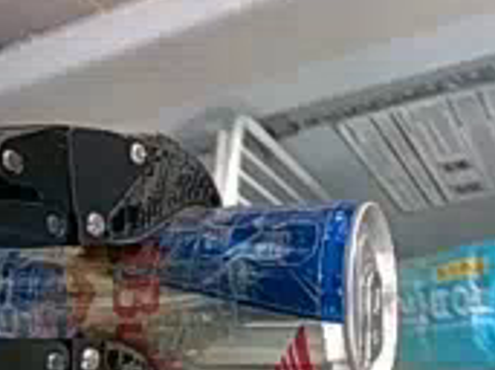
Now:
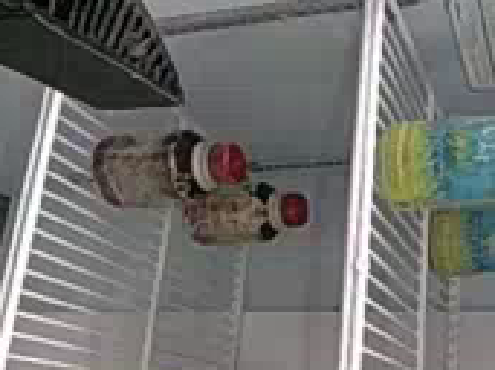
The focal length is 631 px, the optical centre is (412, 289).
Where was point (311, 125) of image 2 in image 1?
hidden
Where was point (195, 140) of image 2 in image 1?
hidden
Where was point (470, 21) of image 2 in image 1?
[371, 143]
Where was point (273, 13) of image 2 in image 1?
hidden
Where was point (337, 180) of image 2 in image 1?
hidden
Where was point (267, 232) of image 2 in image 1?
out of view
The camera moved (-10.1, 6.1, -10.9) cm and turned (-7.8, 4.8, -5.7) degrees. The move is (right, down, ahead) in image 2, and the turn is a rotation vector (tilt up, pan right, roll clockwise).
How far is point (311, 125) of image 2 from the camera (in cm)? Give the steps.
Match in image 1: hidden, so can't triangulate
Depth by eye ≈ 71.4 cm
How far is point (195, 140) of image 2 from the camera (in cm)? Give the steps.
Match in image 1: hidden, so can't triangulate
Depth by eye ≈ 54.3 cm
